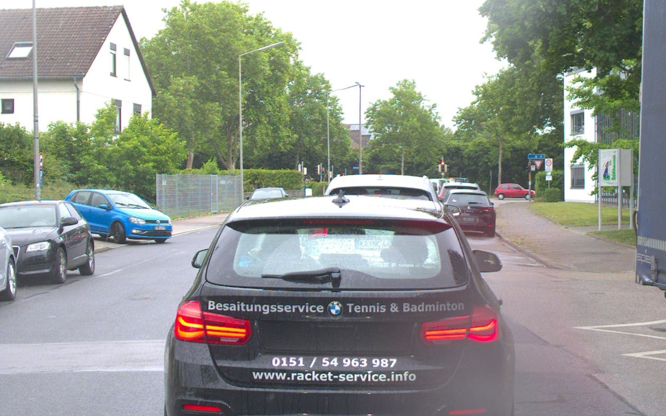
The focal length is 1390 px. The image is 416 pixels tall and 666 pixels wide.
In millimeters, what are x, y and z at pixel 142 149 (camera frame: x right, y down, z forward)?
(-7925, -2399, 57756)

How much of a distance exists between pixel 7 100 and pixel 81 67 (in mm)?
3727

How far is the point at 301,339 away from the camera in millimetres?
6338

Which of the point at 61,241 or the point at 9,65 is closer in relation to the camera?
the point at 61,241

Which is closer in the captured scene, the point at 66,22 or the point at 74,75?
the point at 74,75

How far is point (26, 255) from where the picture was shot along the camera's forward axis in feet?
65.5

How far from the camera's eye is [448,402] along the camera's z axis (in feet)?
20.2

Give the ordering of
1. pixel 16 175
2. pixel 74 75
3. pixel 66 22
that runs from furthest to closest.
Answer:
1. pixel 66 22
2. pixel 74 75
3. pixel 16 175

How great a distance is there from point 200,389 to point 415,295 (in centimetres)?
106

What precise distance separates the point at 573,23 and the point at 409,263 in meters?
24.9

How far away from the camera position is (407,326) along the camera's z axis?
20.5ft

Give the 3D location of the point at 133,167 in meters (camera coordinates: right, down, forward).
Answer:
(-8.29, -1.66, 57.69)

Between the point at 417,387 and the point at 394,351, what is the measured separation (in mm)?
196

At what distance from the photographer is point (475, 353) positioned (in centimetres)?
625

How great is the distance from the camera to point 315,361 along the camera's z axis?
629cm

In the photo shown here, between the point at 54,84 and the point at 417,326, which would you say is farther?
the point at 54,84

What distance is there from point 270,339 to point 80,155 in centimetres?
5308

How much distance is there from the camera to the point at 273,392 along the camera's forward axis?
20.6 feet

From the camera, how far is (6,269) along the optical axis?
18258 millimetres

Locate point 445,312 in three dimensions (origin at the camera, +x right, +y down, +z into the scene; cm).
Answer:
(51, 47, 628)

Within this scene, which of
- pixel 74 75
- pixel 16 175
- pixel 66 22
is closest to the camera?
pixel 16 175

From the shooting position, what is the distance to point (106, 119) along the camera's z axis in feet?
194

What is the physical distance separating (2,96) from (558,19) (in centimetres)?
3766
